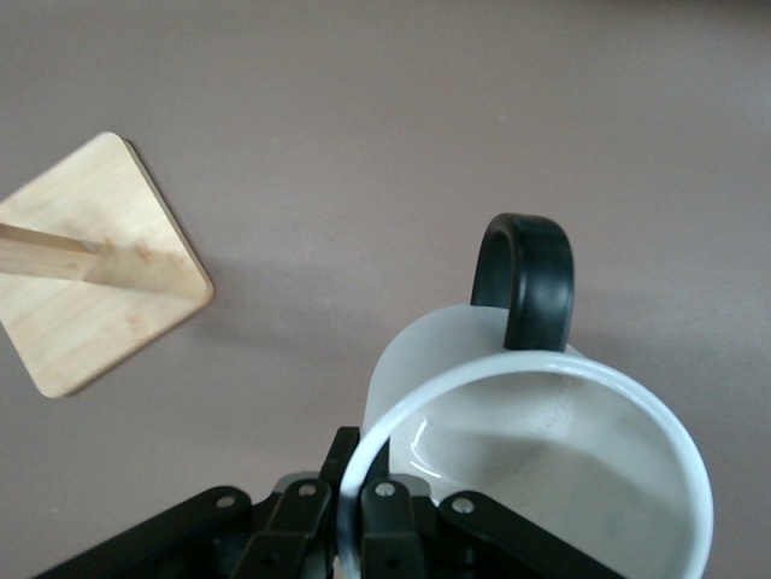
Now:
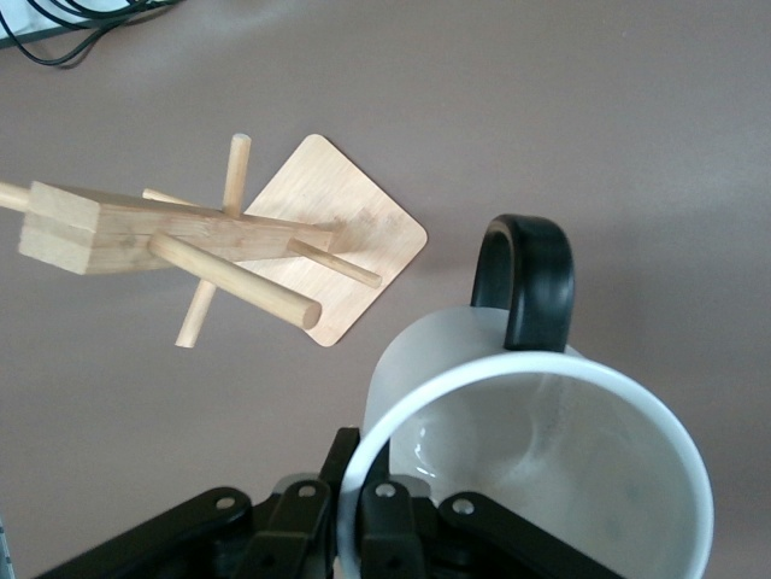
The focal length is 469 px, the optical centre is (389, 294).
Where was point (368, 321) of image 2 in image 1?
[114, 378]
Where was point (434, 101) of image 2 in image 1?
[264, 133]
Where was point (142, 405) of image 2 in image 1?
out of view
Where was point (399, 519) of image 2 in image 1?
on the gripper
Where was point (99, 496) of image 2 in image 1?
out of view
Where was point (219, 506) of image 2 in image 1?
on the gripper
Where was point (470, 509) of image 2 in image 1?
on the gripper
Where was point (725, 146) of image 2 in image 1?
[591, 278]
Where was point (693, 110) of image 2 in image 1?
[561, 225]
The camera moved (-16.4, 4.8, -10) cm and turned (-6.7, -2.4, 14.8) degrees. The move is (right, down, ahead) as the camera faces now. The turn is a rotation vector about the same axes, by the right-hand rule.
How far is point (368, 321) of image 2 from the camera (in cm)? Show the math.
Same point in image 1: (114, 378)
Lens distortion: small
Without the rotation = (114, 378) rotated by (6.7, 2.4, -14.8) degrees = (167, 383)
Parallax in x = 167 − 368 = -201 px
Pixels from centre = 167 − 389 = -222 px
Depth = (focal length × move right − pixels from centre × move ahead) ÷ parallax = (469 × (-16.4) − (-222) × (-10)) ÷ (-201) = (-7691.6 − 2220) ÷ (-201) = -9911.6 ÷ (-201) = 49.3 cm
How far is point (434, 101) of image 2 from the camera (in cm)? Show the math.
Same point in image 1: (264, 133)
Lens distortion: small
Without the rotation = (264, 133) rotated by (6.7, 2.4, -14.8) degrees = (234, 109)
Parallax in x = 234 − 434 = -200 px
Pixels from centre = 234 − 389 = -155 px
Depth = (focal length × move right − pixels from centre × move ahead) ÷ parallax = (469 × (-16.4) − (-155) × (-10)) ÷ (-200) = (-7691.6 − 1550) ÷ (-200) = -9241.6 ÷ (-200) = 46.2 cm
